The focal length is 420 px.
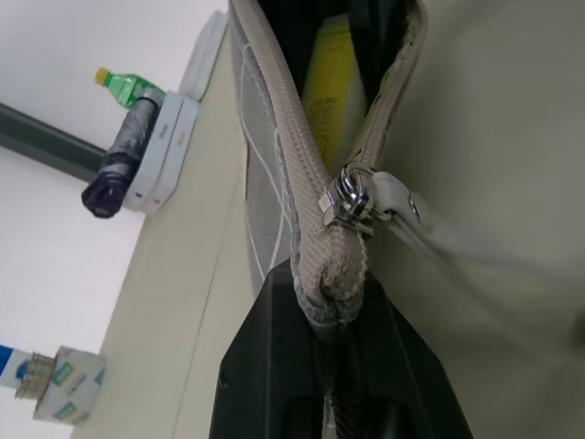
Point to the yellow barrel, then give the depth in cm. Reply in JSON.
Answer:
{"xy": [336, 80], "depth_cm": 13.4}

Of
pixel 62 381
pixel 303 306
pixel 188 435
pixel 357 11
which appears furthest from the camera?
pixel 62 381

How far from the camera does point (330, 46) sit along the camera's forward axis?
14.1 centimetres

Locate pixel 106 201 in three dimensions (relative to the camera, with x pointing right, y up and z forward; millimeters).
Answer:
(-252, 24, 560)

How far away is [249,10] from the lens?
0.389 ft

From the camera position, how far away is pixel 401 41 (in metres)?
0.130

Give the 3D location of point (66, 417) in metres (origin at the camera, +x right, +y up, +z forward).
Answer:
(-0.279, -0.245, 0.498)

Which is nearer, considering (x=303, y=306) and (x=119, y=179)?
(x=303, y=306)

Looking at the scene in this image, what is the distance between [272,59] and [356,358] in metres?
0.074

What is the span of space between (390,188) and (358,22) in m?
0.074

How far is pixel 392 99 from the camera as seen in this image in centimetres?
10.8

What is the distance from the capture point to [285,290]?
0.246ft

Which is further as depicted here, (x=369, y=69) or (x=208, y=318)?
(x=208, y=318)

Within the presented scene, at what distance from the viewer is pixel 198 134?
58.6cm

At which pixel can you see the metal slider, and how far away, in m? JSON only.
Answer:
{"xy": [346, 199], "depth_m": 0.068}

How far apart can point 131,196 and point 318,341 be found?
0.570 meters

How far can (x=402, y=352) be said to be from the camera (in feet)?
0.212

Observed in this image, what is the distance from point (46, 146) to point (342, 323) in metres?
1.003

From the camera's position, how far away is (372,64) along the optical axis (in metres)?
0.127
